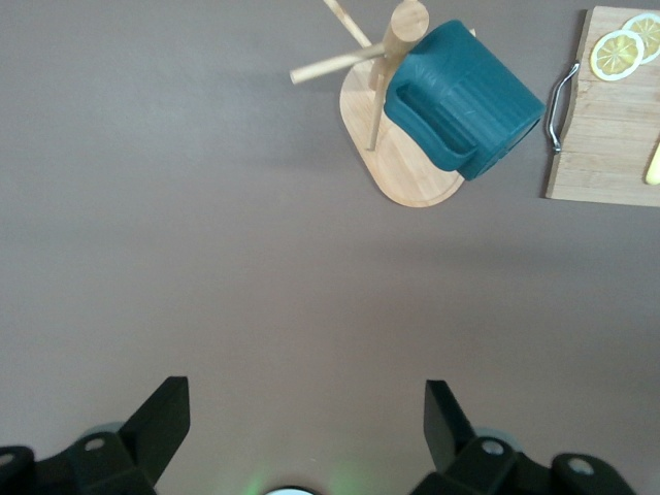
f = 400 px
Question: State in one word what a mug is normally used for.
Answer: Drinking

Question: please estimate depth for the spot at x=46, y=188
Answer in centimeters.
Answer: I'd say 58.4 cm.

Question: Looking at this photo, is the cup at x=469, y=98 farther from the camera than the spot at x=24, y=436? Answer yes or no.
Answer: no

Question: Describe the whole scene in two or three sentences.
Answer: A teal mug hangs on a wooden stand with several pegs, resting on a plain grey surface. To its right is a wooden board with a metal handle and two lemon slices on it. Black gripper parts show at the bottom edge of the photo.

